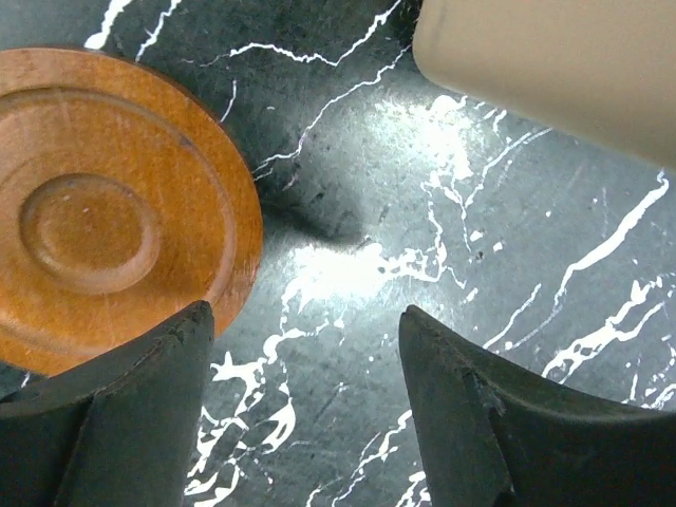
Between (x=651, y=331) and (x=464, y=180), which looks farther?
(x=651, y=331)

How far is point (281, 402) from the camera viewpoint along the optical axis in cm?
19.6

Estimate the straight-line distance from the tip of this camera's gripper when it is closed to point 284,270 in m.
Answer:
0.03

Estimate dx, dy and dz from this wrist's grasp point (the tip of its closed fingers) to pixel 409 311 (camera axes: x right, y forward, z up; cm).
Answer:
(3.3, -0.8, 0.2)

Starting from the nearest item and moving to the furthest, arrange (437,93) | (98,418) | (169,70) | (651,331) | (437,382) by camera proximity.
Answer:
(98,418) → (437,382) → (169,70) → (437,93) → (651,331)

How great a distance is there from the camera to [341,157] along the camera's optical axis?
15.5 centimetres

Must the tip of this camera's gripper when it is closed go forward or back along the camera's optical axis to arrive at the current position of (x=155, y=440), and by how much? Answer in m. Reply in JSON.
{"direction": "back", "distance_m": 0.053}

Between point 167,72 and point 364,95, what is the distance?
0.06 metres

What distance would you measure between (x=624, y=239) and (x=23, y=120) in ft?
0.74

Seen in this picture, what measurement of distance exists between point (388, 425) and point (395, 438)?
0.037ft

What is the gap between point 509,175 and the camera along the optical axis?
17.3 cm

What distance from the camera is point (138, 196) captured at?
136 millimetres

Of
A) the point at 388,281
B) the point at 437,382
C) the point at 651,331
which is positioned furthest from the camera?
the point at 651,331

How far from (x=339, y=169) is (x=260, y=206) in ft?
0.10

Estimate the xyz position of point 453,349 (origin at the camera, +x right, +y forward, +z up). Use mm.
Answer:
(26, 104, -22)

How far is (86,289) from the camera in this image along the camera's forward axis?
14.4cm

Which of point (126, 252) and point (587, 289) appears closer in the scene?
point (126, 252)

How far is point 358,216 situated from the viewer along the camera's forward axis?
0.545 ft

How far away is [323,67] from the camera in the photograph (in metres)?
0.14

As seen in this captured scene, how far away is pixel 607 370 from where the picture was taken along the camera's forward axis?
9.28 inches

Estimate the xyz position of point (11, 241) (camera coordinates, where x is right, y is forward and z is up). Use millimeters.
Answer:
(-100, 132, 4)

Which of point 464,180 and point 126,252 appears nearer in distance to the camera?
point 126,252

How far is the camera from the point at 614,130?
7.8cm

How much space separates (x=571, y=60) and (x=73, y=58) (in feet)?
0.38

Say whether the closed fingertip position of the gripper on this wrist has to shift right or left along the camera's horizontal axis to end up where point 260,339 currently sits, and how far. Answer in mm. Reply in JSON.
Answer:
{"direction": "left", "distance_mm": 20}

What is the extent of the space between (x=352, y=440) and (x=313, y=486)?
34 millimetres

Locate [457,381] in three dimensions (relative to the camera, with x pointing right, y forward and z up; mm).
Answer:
(24, 93, -26)
